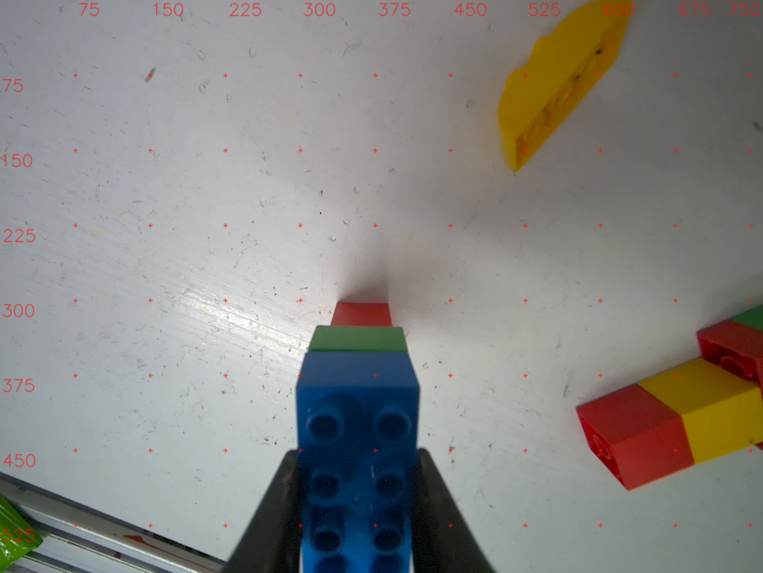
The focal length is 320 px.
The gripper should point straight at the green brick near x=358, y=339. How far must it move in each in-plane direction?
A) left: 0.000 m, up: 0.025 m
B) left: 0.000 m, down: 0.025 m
A
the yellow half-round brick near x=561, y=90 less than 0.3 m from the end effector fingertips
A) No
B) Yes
B
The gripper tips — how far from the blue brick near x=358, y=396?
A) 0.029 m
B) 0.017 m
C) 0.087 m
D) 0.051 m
A
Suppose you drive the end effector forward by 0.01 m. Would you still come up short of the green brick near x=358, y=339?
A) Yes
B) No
A
